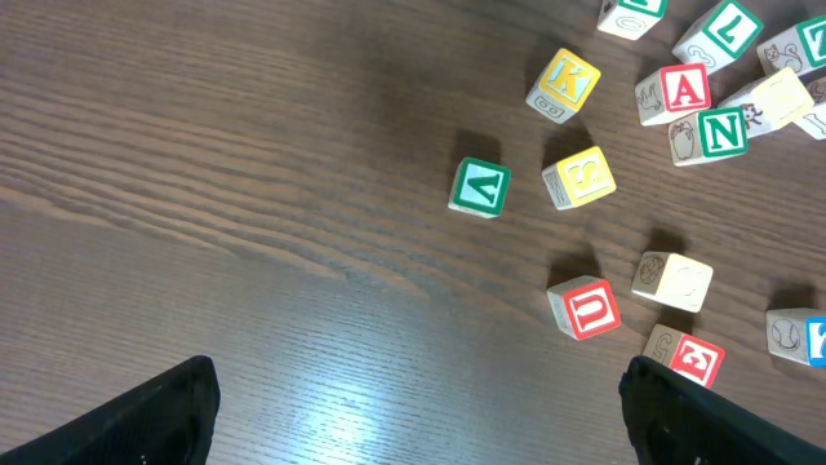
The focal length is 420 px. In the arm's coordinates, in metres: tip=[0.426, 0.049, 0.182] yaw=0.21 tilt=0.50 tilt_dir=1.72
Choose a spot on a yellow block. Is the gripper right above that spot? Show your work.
Yellow block: at (569, 79)
Spot straight below the gripper: (404, 296)
Gap right in the image ≈ 0.100 m
Gap up in the image ≈ 0.138 m
Image right, in the arm's axes = (cos(yaw), sin(yaw)) = (cos(0.21), sin(0.21)) = (0.978, 0.208)
Image up, in the arm's axes = (-sin(yaw), cos(yaw)) = (-0.208, 0.978)
Move = gap right * image right + gap up * image up = 0.100 * (0.978, 0.208) + 0.138 * (-0.208, 0.978) = (0.069, 0.156) m
Target = tip + move = (0.426, 0.049) + (0.069, 0.156) = (0.495, 0.205) m
Distance to move = sqrt(0.069^2 + 0.156^2) = 0.171 m
Lined up (within 0.02 m)? 0.171 >= 0.02, so no
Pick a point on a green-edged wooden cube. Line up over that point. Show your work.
Green-edged wooden cube: at (483, 178)
Spot straight below the gripper: (404, 296)
Gap right in the image ≈ 0.047 m
Gap up in the image ≈ 0.075 m
Image right, in the arm's axes = (cos(yaw), sin(yaw)) = (cos(0.21), sin(0.21)) = (0.978, 0.208)
Image up, in the arm's axes = (-sin(yaw), cos(yaw)) = (-0.208, 0.978)
Move = gap right * image right + gap up * image up = 0.047 * (0.978, 0.208) + 0.075 * (-0.208, 0.978) = (0.030, 0.083) m
Target = tip + move = (0.426, 0.049) + (0.030, 0.083) = (0.456, 0.132) m
Distance to move = sqrt(0.030^2 + 0.083^2) = 0.088 m
Lined up already (within 0.02 m)? 0.088 >= 0.02, so no
